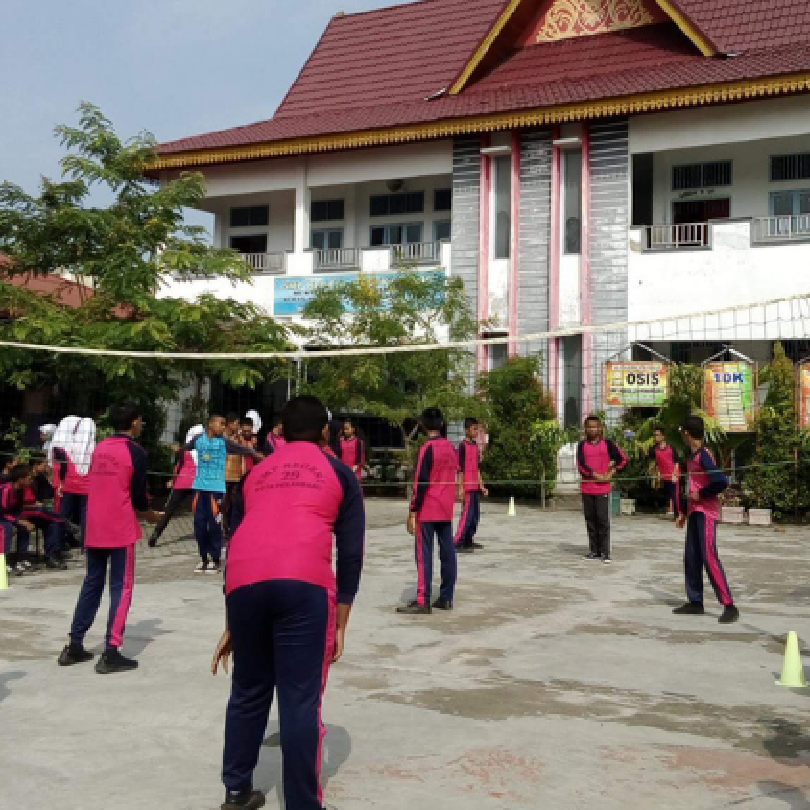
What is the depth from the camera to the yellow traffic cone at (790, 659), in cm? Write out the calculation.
Opposite edges: (789, 631), (800, 688)
Actual size across the view ≈ 34.2 cm
Size in pixels = √((800 − 789)² + (688 − 631)²) = 58 px
Focal length ≈ 1000 px
Distance from the camera = focal length × actual size ÷ size in pixels = 1000 × 34.2 ÷ 58 = 589.7 cm
